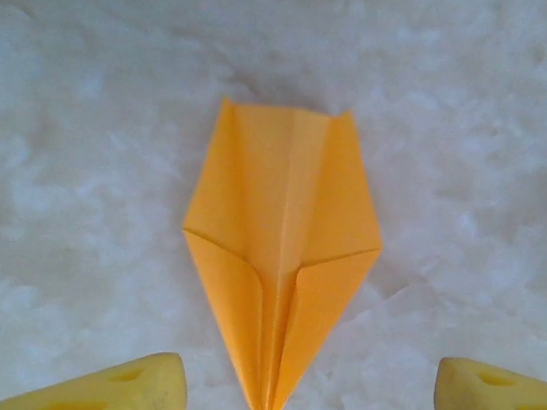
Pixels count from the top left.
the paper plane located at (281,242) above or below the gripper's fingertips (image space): above
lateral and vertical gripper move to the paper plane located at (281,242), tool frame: left by 0.6 inches / down by 2.0 inches
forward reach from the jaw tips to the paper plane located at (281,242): 5.8 inches
